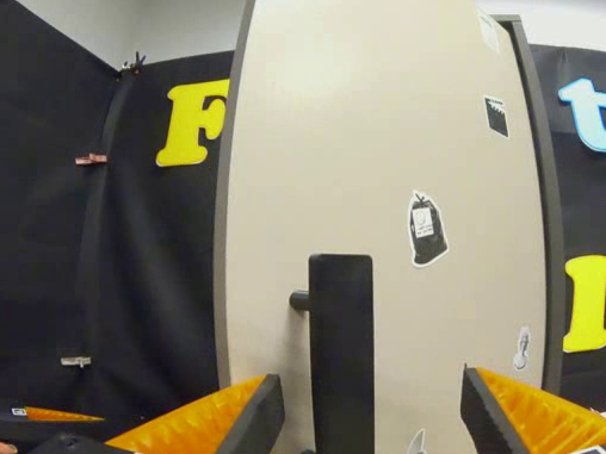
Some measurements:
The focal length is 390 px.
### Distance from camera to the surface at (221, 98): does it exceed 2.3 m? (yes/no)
no

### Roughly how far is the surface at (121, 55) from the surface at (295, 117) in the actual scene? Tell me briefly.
About 1.543 m.

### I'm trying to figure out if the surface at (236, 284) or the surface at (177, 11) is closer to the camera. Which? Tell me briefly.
Closer: the surface at (236, 284)

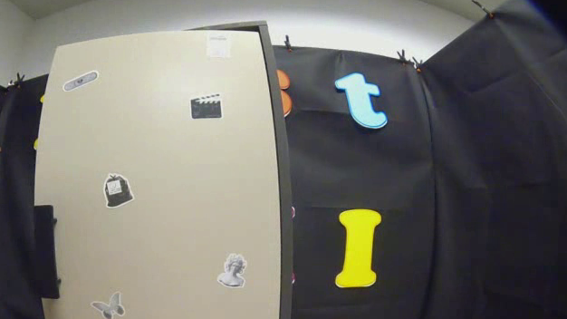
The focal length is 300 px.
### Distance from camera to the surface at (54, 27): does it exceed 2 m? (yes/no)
no

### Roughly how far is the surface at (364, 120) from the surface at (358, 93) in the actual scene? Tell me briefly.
About 0.117 m.

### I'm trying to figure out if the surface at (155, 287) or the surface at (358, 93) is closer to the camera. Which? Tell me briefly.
Closer: the surface at (155, 287)

